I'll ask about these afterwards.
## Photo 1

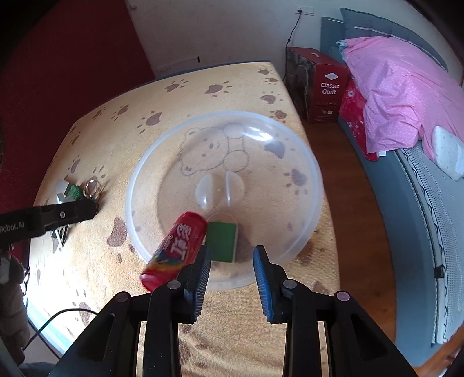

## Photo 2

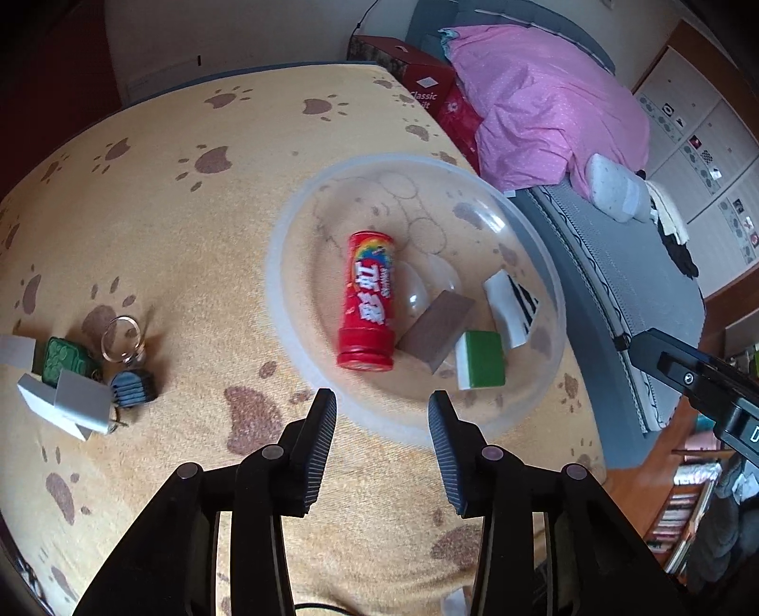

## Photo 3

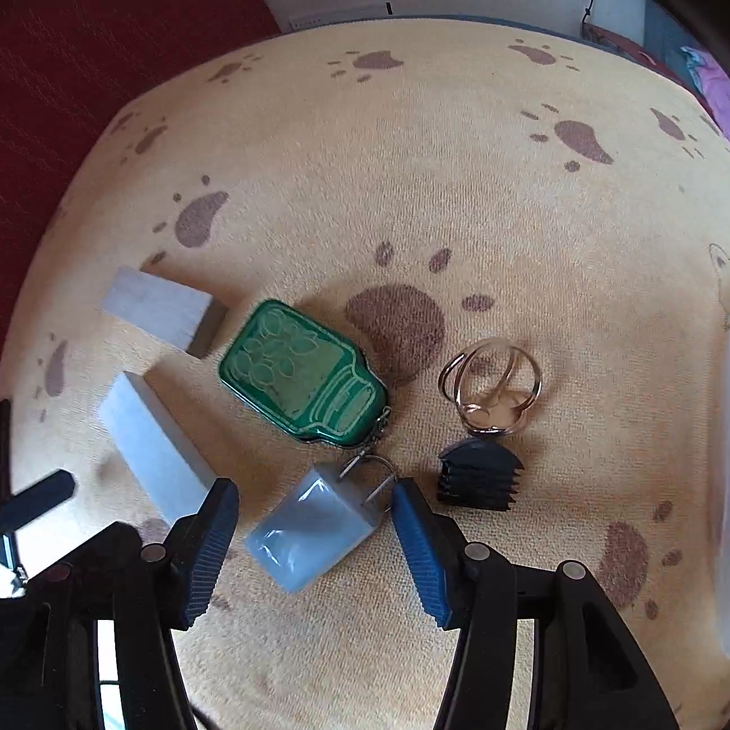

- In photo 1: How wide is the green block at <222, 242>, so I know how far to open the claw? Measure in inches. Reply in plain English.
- The green block at <222, 242> is approximately 1.2 inches in width.
